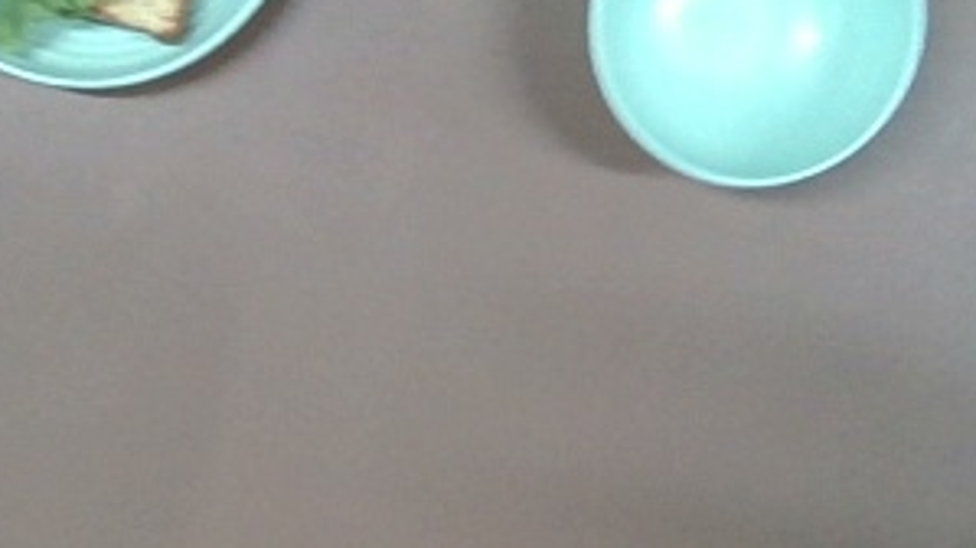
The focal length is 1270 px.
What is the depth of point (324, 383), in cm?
60.3
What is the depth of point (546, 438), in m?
0.601
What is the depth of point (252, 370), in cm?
60.4
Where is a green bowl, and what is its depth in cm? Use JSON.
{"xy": [755, 17], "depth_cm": 56.1}
